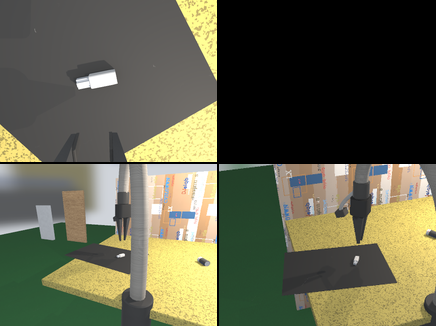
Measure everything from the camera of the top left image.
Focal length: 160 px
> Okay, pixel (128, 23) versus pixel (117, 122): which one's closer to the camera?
pixel (128, 23)
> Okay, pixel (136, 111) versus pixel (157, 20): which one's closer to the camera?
pixel (157, 20)
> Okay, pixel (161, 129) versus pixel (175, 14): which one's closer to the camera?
pixel (175, 14)
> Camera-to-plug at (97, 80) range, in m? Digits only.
0.174
